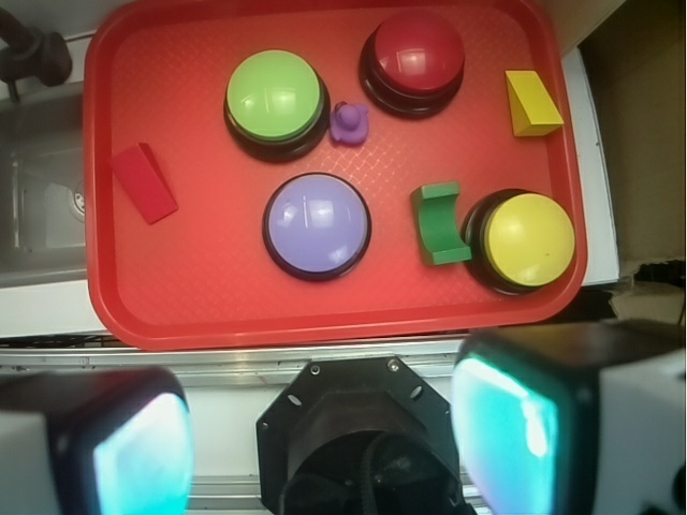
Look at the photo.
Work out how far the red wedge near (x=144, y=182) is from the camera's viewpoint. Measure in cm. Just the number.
29.9
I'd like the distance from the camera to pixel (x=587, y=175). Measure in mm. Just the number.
323
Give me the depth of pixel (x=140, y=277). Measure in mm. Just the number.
303
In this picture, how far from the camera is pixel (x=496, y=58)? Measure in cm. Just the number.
31.8
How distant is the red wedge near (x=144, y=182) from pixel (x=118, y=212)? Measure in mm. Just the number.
37
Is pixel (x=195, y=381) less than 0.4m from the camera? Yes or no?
Yes.
